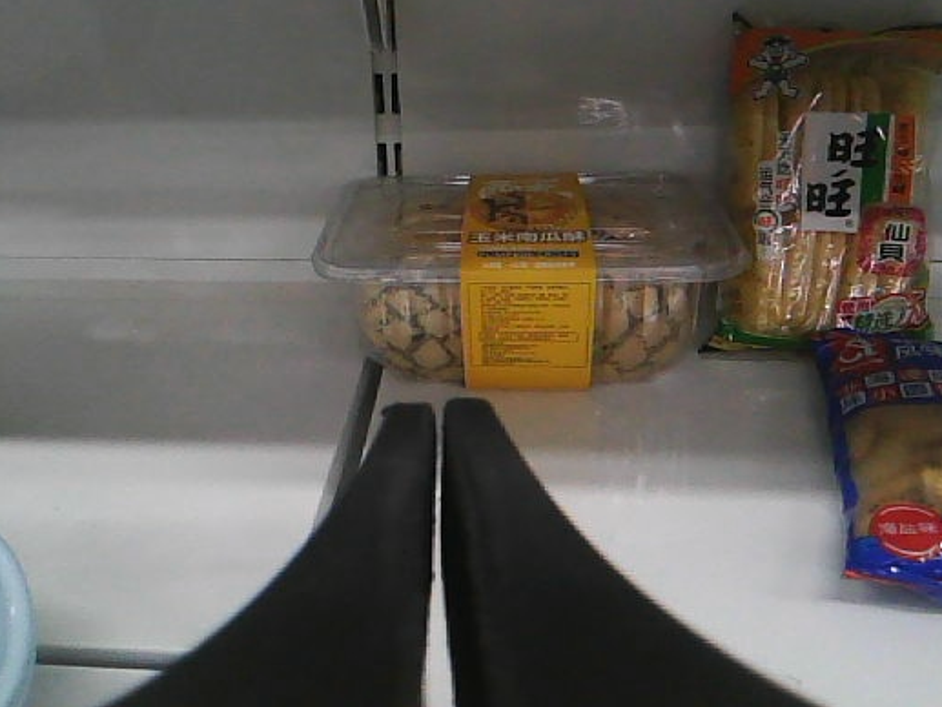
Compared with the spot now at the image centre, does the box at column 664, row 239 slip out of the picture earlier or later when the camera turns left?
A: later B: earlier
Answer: B: earlier
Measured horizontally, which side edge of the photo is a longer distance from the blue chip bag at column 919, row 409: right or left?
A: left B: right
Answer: A: left
